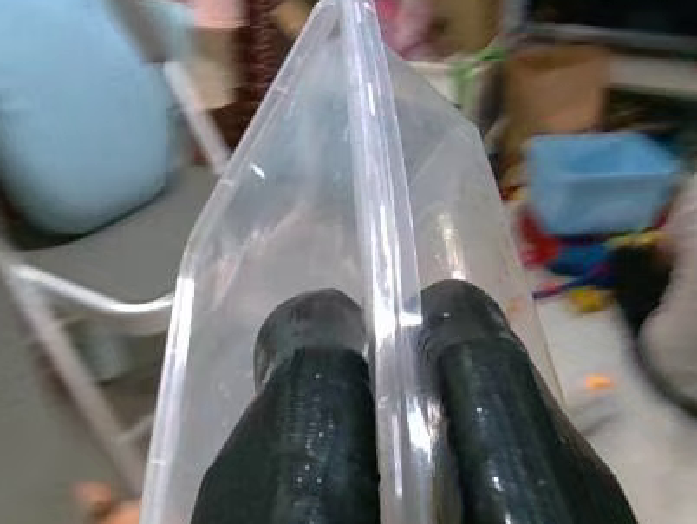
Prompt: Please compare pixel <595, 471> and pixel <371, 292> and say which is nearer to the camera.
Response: The closer one is pixel <595, 471>.

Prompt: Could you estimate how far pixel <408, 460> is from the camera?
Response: Roughly 6.8 centimetres from the viewpoint.

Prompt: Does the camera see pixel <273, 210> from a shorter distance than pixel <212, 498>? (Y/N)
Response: N.

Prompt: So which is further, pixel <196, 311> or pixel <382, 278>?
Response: Farther: pixel <196, 311>

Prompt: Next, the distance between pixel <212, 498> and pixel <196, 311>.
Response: ~13.1 centimetres

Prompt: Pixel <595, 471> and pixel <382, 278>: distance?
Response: Around 3.4 centimetres, point to point.

